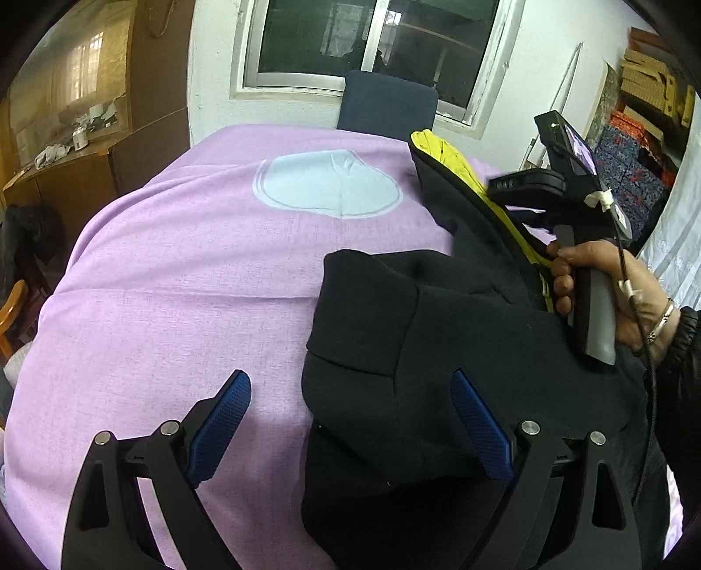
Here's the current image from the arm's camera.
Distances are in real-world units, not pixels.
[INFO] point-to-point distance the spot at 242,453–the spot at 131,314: 11.1 centimetres.
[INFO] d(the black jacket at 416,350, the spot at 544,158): 143.8 centimetres.
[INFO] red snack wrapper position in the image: Not in this picture.
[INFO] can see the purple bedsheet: Yes.
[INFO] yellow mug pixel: Can't see any yellow mug.
